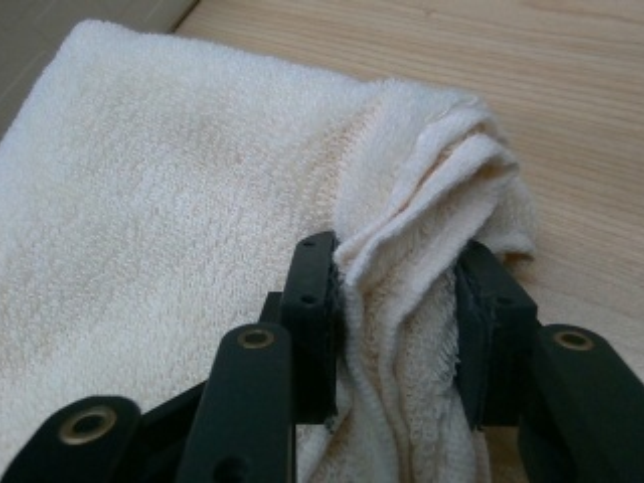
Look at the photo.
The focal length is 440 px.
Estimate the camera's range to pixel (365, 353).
about 8.5 cm
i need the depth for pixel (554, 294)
about 10.9 cm
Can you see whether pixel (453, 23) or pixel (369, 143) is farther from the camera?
pixel (453, 23)
